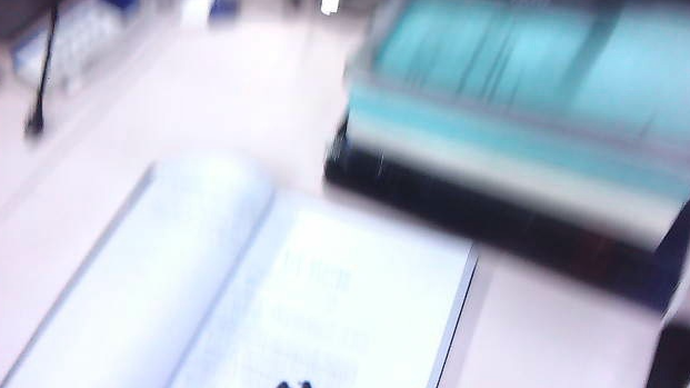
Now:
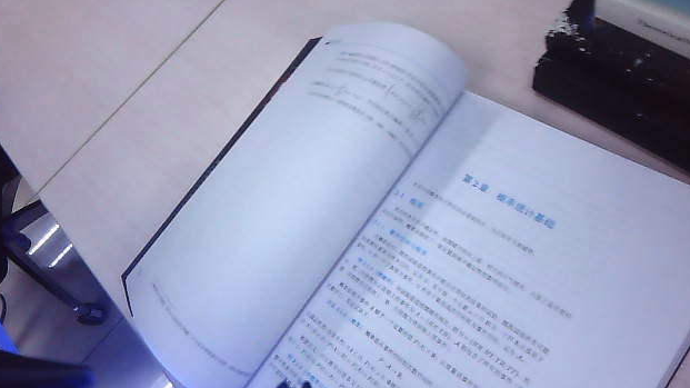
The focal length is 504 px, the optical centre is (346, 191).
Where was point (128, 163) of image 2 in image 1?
out of view
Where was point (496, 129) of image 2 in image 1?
[302, 214]
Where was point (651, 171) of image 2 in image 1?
[405, 227]
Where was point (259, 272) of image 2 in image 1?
[123, 362]
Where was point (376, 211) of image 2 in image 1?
[219, 295]
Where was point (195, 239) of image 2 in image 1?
[60, 349]
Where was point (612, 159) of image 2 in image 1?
[380, 223]
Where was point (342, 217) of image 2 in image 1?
[190, 302]
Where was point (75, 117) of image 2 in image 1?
out of view
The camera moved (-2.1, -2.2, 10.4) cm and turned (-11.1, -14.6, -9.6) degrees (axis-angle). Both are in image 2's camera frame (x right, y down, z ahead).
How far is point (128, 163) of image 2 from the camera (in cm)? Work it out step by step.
Same point in image 1: out of view, so can't triangulate
Depth ~ 46.4 cm
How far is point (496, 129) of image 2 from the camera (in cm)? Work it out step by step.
Same point in image 1: (302, 214)
Lens distortion: small
Corrected for the turn = (302, 214) rotated by (11.1, 14.6, 9.6) degrees = (436, 119)
Parallax in x = 436 - 496 = -60 px
Pixels from centre = 436 - 346 = 90 px
Depth = (focal length * move right - pixels from centre * move ahead) / parallax = (504 * (-2.1) - 90 * 10.4) / (-60) = (-1058.4 - 936) / (-60) = -1994.4 / (-60) = 33.2 cm
